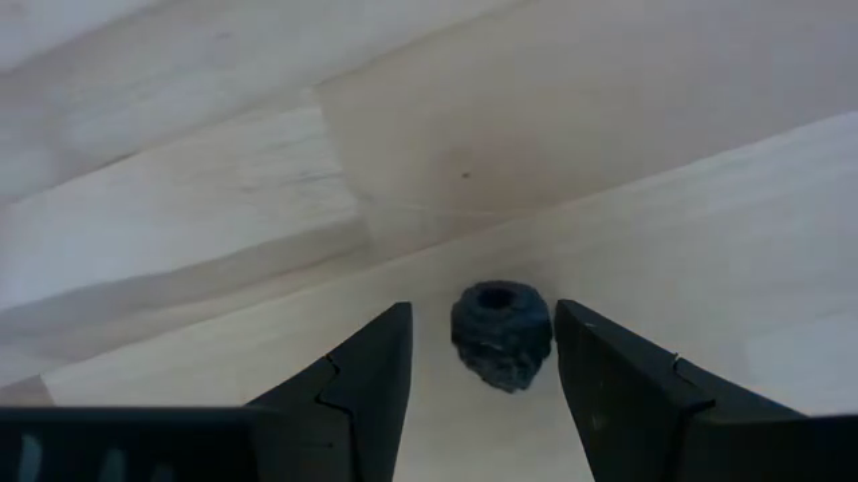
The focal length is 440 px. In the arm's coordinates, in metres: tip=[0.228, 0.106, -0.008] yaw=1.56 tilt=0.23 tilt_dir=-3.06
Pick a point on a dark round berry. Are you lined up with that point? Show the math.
Dark round berry: pixel (499, 332)
Spot straight below the gripper: (473, 321)
Offset right in the picture ≈ 0.005 m
Offset up in the picture ≈ 0.000 m
Picture right, in the arm's axes = (cos(yaw), sin(yaw)) = (cos(1.56), sin(1.56)) = (0.011, 1.000)
Picture up, in the arm's axes = (-sin(yaw), cos(yaw)) = (-1.000, 0.011)
Move = offset right × picture right + offset up × picture up = 0.005 × (0.011, 1.000) + 0.000 × (-1.000, 0.011) = (0.000, 0.005) m
Target = tip + move = (0.228, 0.106) + (0.000, 0.005) = (0.228, 0.111) m
Distance to move = √(0.000² + 0.005²) = 0.005 m
Lined up (within 0.02 m)? 0.005 < 0.02, so yes
